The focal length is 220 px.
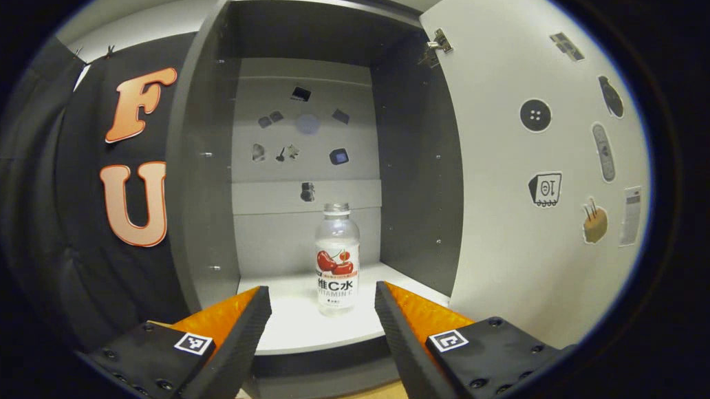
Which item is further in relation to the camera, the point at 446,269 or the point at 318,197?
the point at 318,197

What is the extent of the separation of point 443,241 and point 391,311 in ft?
0.906

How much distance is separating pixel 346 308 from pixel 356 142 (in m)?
0.419

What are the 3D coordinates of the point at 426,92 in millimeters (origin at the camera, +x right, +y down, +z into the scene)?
(143, -223, 355)

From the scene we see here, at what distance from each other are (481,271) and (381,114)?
450 mm

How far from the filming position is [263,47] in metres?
0.371

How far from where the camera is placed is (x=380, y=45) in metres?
0.404

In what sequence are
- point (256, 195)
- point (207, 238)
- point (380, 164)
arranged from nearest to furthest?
point (207, 238) < point (256, 195) < point (380, 164)

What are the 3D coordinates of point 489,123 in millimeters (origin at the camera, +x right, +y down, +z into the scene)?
(187, -110, 240)

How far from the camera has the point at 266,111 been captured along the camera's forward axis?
448 millimetres

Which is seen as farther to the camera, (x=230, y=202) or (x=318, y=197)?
(x=318, y=197)

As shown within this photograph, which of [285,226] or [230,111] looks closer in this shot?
[230,111]

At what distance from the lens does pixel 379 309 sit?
0.446 feet

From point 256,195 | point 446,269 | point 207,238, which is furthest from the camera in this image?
point 256,195

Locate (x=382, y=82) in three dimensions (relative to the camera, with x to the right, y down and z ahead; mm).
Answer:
(83, -335, 485)

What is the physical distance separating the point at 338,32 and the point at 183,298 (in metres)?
0.996

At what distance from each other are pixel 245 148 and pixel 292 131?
0.116 meters

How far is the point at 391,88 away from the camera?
1.495 feet

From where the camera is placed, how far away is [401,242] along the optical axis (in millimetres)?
474

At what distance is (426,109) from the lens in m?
0.365

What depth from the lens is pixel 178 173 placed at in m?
0.137

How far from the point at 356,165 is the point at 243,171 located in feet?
0.876

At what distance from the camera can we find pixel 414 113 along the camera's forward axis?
0.401m
